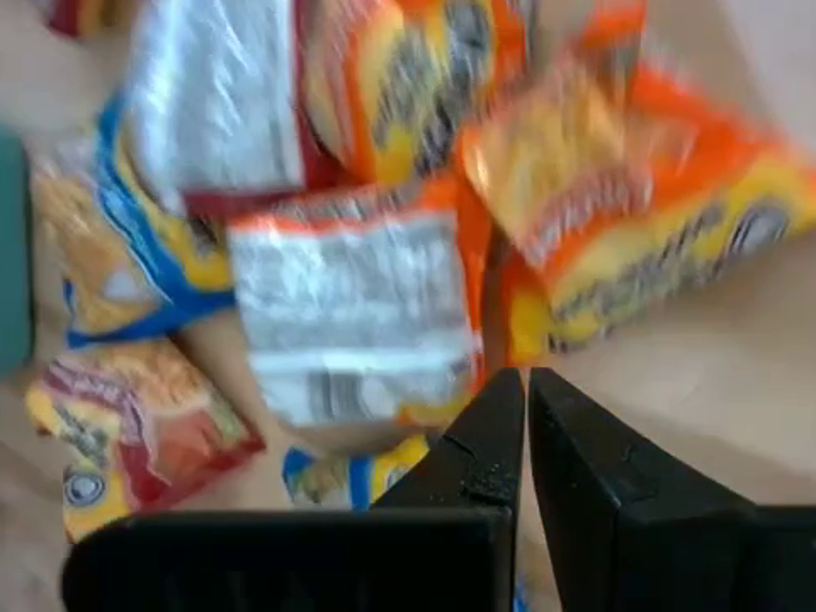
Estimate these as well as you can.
The camera is separated from the blue-and-yellow noodle packet located at (147, 266) by 30.1 centimeters.
The arm's lateral step to align the jaws with the blue-and-yellow noodle packet located at (147, 266) is 19.4 centimeters left.
